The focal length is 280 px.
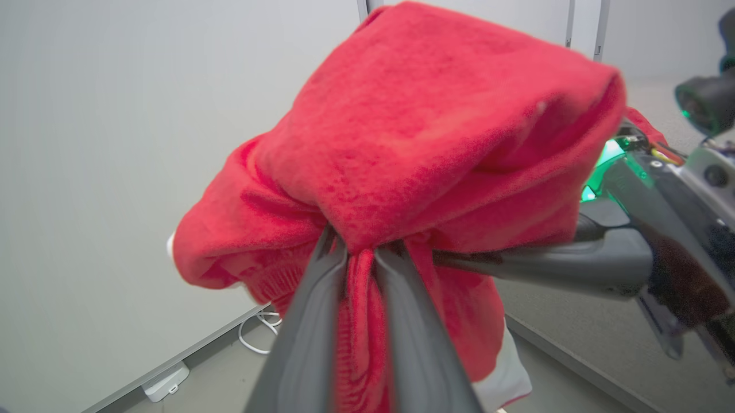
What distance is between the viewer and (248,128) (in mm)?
578

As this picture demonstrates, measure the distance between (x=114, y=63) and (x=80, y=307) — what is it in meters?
0.444

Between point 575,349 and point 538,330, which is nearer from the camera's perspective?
point 575,349

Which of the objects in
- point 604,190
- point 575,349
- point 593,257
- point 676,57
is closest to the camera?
point 593,257

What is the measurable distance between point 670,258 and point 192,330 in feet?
2.601

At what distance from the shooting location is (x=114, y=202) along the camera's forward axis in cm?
48.1

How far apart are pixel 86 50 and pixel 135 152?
16.6 cm

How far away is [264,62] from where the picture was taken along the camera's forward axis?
0.558 metres

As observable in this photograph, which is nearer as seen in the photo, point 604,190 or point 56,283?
point 604,190

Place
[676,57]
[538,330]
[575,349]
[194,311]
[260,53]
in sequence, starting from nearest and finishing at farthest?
[575,349]
[538,330]
[260,53]
[194,311]
[676,57]

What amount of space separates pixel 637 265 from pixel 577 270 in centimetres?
2.0

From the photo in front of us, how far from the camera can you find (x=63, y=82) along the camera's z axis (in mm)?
397

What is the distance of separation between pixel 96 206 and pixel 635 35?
1786 millimetres

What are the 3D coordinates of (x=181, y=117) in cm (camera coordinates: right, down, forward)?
(-34.2, -15.0, 50.4)

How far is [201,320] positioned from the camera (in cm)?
64.0

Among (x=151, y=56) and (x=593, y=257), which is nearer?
(x=593, y=257)

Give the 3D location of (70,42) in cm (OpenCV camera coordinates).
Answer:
(-44.6, -23.6, 38.8)

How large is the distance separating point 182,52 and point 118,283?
44.8cm

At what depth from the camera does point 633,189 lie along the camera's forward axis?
0.122 meters

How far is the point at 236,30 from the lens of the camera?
1.682 feet

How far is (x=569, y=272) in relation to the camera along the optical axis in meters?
0.100

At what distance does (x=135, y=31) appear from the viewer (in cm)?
42.9

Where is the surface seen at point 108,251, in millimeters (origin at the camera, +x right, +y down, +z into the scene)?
(-476, 96, 496)
